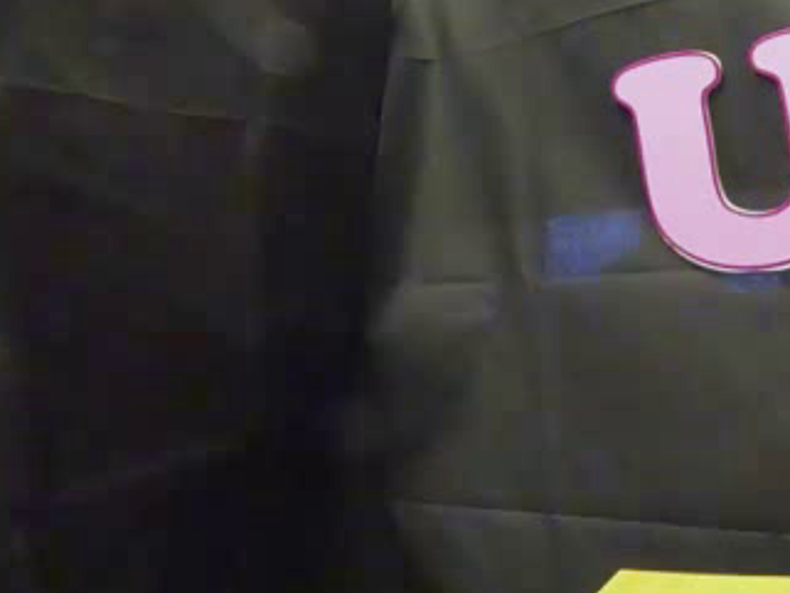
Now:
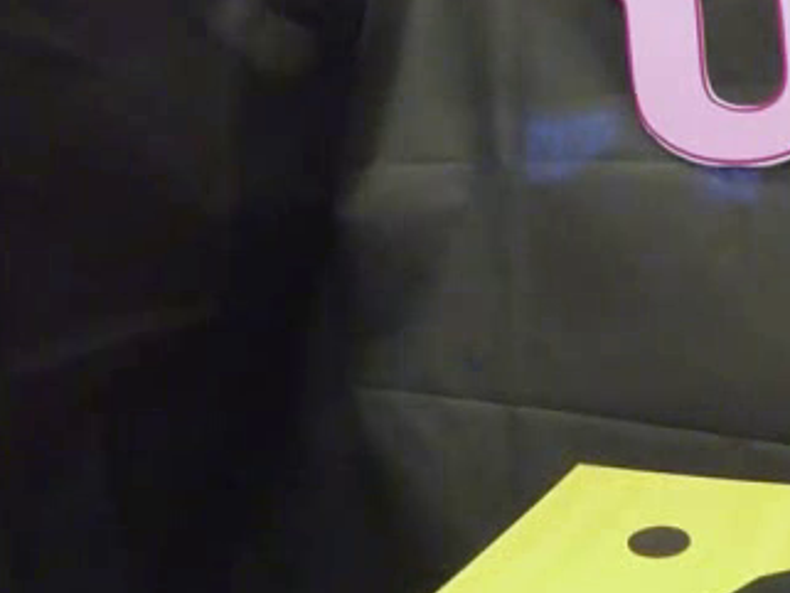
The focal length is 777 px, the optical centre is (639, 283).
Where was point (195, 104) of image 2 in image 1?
[221, 233]
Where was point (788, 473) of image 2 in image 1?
out of view
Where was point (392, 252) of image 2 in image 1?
[423, 371]
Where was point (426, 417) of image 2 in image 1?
[468, 530]
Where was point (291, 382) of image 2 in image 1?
[332, 498]
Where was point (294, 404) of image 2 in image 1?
[336, 520]
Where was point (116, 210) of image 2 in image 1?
[151, 341]
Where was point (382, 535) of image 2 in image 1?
out of view
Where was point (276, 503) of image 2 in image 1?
out of view
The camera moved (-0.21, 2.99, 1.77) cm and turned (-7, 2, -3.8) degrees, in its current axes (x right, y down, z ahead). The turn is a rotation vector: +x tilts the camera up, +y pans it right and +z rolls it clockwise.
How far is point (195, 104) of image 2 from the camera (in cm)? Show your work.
Match in image 1: (221, 233)
Lens distortion: too large to triangulate
Depth ≈ 65.7 cm
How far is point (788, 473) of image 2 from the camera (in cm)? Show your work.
Match in image 1: out of view, so can't triangulate
Depth ≈ 83.6 cm
